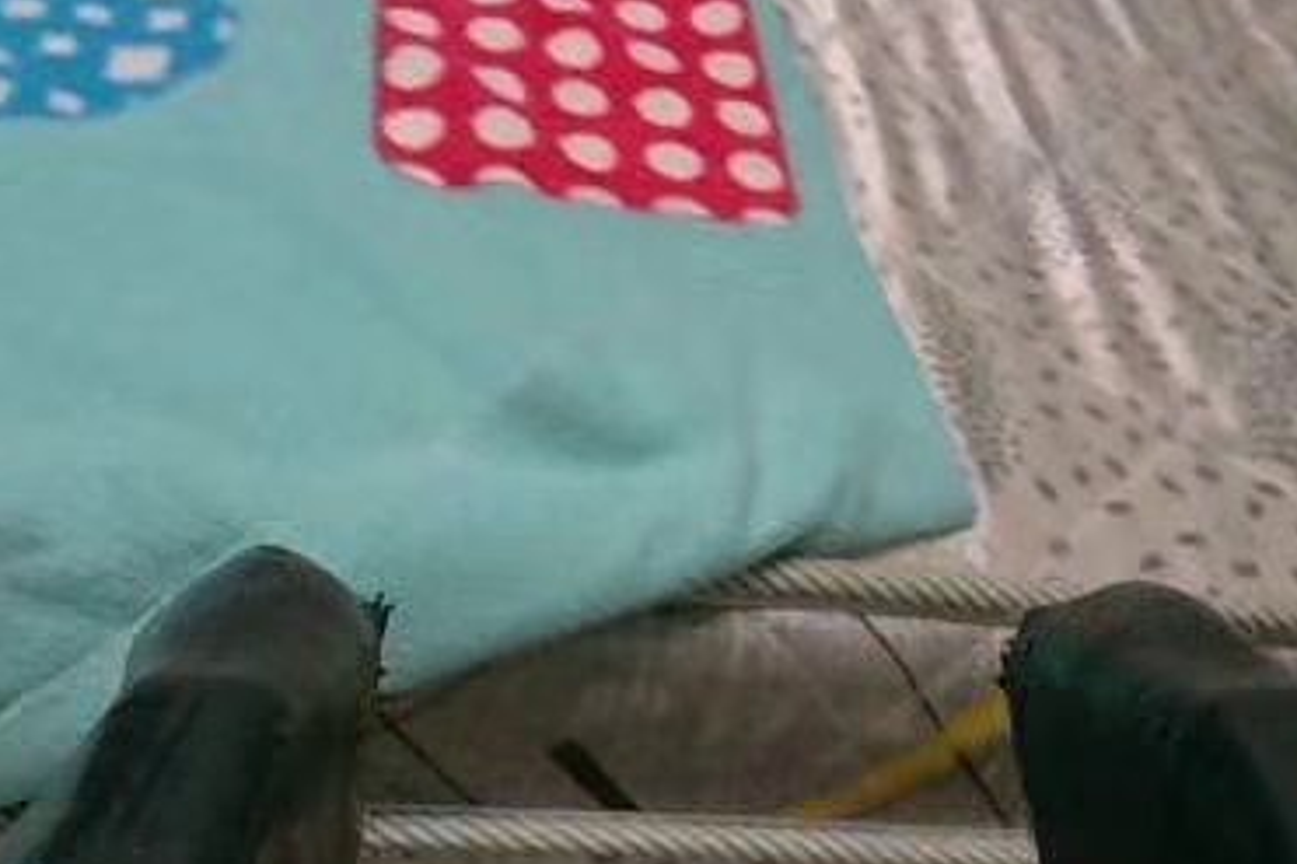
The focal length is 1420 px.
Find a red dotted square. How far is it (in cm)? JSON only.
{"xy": [575, 85], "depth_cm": 46.7}
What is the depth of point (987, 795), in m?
0.374
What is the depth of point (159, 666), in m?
0.077
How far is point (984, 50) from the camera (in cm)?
55.2
